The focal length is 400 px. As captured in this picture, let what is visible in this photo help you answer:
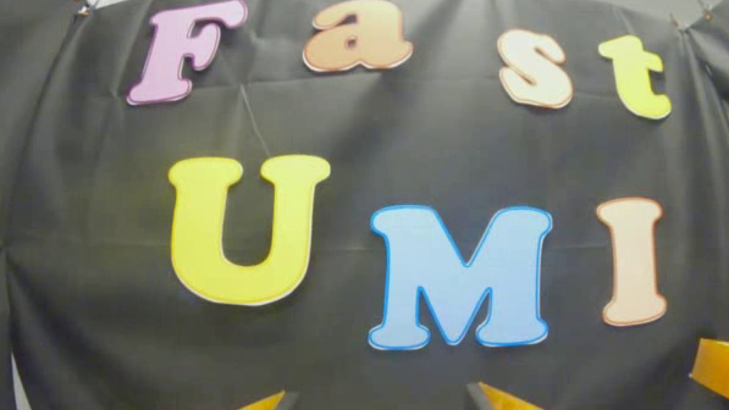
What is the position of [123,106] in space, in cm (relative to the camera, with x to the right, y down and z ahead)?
(-66.0, -31.5, 89.2)

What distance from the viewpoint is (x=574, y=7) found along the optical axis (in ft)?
3.272

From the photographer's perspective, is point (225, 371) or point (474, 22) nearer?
point (225, 371)

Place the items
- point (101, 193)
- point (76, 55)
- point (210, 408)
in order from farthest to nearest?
point (76, 55) > point (101, 193) > point (210, 408)

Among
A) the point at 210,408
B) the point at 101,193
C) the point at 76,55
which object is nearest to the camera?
the point at 210,408

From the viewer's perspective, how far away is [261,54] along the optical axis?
3.106 ft

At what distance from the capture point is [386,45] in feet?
3.106

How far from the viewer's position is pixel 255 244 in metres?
0.799

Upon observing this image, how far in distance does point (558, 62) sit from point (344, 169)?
0.693 meters

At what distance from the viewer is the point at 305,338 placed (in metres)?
0.752

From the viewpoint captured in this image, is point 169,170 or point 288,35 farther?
point 288,35

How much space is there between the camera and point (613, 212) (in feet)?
2.551

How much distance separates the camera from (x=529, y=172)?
82.6 centimetres

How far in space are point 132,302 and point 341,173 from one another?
1.931 ft

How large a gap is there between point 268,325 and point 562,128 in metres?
0.857

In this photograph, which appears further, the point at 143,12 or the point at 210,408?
the point at 143,12

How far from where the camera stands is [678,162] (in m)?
0.808

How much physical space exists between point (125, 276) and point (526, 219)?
3.021 feet

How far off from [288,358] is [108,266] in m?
0.495

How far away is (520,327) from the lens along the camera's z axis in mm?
735

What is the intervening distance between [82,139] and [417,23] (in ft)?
3.264

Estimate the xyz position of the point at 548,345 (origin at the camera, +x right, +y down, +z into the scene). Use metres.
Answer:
(0.398, 0.341, 0.720)

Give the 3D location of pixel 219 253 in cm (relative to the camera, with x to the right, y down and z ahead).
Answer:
(-30.8, 11.3, 77.8)
